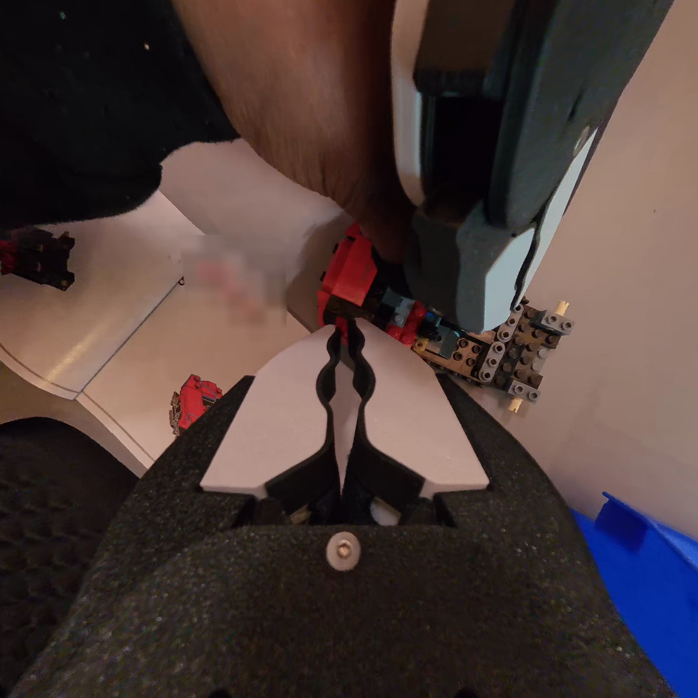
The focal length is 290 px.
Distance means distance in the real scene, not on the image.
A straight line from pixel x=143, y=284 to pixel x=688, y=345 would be 31 cm long.
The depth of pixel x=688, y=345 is 16 cm.
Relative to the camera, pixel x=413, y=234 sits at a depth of 7 cm.
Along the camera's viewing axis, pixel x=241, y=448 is 7 cm out.
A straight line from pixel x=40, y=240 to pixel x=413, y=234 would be 23 cm long.
